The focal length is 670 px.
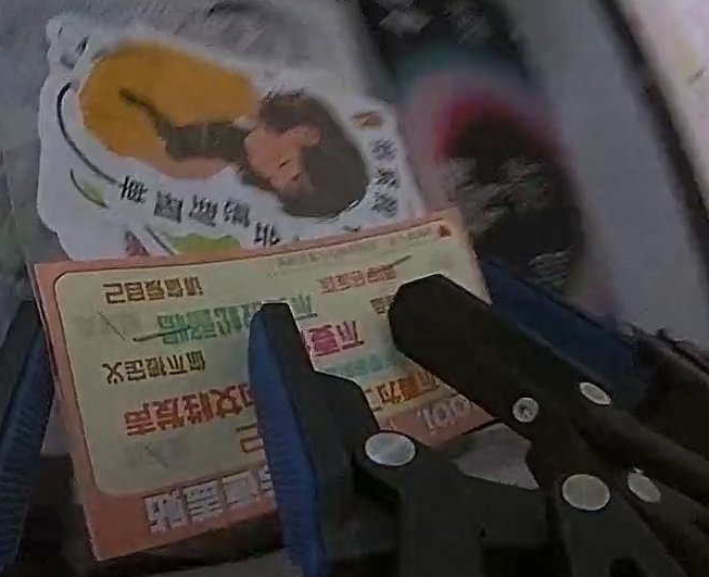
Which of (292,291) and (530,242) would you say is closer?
(292,291)

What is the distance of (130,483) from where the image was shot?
0.359 ft

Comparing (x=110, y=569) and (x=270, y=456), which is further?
(x=110, y=569)

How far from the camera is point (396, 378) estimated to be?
0.147 metres

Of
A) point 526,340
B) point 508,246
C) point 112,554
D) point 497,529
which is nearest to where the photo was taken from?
point 497,529

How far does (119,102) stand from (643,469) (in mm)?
127

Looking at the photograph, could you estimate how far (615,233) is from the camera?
30.7cm

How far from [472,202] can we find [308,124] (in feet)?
0.416

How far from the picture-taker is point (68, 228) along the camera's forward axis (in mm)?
120

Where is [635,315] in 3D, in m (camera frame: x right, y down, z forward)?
(0.136, 0.018, 0.301)

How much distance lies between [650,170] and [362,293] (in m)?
0.199

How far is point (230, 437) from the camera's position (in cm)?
12.2

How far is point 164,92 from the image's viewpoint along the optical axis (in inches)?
5.53

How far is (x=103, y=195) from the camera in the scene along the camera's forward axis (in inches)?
4.94

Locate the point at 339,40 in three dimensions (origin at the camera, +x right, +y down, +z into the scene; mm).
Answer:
(-4, -99, 260)

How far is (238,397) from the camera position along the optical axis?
0.409 feet

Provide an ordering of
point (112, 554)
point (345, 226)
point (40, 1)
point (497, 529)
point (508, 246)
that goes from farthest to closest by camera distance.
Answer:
point (508, 246)
point (40, 1)
point (345, 226)
point (112, 554)
point (497, 529)

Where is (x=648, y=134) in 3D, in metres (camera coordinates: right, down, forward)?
(0.139, -0.061, 0.281)

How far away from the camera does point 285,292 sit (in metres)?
0.137

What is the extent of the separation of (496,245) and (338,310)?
0.145 m

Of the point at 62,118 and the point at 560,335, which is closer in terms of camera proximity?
the point at 62,118

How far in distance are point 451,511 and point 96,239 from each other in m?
0.084

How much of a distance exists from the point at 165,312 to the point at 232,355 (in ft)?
0.051
